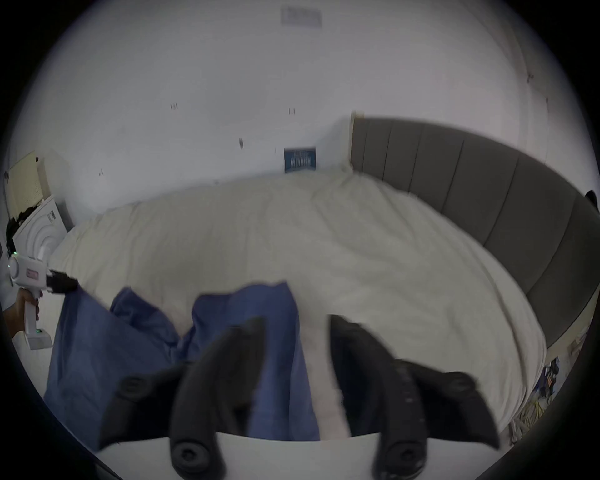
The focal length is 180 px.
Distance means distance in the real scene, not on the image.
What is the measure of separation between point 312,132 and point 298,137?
8.6 centimetres

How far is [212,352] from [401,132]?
0.69m

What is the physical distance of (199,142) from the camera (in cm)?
72.5

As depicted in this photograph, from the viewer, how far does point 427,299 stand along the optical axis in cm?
23.1

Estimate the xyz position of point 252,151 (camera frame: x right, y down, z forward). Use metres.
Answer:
(-0.253, -0.468, 0.835)

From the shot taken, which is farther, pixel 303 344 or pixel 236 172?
pixel 236 172

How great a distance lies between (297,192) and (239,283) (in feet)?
1.28

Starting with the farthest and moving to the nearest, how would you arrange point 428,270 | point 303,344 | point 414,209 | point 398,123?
point 398,123 > point 414,209 > point 428,270 > point 303,344

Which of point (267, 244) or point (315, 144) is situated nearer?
point (267, 244)

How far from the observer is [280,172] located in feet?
3.08

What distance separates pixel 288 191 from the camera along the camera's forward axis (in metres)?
0.59

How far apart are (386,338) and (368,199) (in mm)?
411

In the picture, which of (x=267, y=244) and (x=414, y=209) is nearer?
(x=267, y=244)

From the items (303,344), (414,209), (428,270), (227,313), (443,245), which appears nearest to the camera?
(303,344)

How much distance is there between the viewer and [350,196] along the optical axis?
20.90 inches

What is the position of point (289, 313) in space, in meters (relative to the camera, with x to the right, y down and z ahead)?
(-0.014, 0.099, 0.228)

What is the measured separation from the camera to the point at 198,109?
2.037ft

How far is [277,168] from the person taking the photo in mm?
925

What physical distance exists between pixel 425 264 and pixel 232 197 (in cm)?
59.7

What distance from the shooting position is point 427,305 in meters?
0.22

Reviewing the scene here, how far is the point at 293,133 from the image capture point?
83.5 cm

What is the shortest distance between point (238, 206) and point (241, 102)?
60.7 centimetres

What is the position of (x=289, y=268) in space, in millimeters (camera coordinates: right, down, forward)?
(-18, 49, 308)
